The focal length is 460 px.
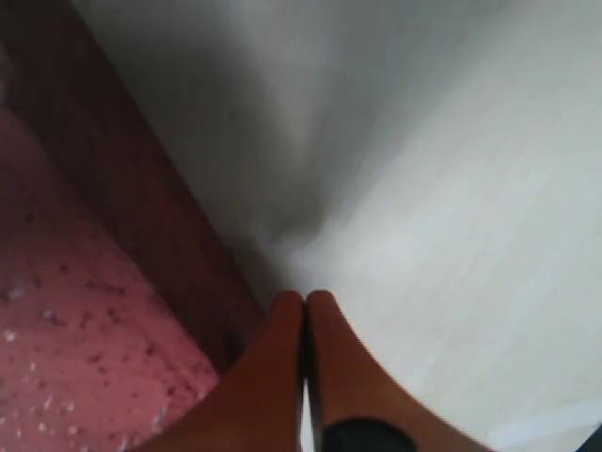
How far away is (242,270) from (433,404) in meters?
0.110

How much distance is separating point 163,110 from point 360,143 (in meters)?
0.056

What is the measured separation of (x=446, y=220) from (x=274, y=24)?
0.269 feet

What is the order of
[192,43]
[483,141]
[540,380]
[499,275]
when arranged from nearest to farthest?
1. [192,43]
2. [483,141]
3. [499,275]
4. [540,380]

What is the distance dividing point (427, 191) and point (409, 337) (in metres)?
0.063

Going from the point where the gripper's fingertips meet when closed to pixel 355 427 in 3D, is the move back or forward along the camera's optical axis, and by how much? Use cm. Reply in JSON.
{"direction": "back", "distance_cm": 5.7}

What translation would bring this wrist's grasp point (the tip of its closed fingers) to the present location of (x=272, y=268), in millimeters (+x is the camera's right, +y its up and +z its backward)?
(-11, 11, -33)

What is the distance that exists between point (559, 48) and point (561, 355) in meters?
0.129

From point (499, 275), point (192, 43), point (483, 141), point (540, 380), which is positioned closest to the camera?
point (192, 43)

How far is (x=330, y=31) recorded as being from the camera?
4.70 inches

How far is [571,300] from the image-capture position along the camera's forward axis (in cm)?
17.9

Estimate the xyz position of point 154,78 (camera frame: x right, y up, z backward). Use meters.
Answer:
(-0.037, 0.032, -0.118)

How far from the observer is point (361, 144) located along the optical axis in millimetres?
135

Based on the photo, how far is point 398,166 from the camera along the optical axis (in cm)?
14.0

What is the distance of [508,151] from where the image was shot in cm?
14.3

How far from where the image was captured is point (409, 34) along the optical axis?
0.122m

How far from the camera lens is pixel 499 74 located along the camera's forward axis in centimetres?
13.1

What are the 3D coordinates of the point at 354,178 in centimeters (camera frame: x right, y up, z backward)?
(1.7, 0.8, -14.0)

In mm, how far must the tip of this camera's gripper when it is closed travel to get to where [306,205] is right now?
39

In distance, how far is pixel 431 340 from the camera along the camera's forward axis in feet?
0.588

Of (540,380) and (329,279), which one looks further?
(540,380)

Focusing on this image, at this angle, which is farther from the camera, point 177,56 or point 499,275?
point 499,275

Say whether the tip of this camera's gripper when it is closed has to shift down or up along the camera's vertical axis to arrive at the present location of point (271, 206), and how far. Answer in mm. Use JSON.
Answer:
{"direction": "up", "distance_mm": 31}

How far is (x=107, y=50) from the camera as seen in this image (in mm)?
113

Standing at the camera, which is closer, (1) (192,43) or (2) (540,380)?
(1) (192,43)

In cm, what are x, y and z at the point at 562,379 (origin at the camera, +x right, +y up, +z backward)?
(11.4, -7.5, -20.2)

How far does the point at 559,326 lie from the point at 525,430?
0.066 m
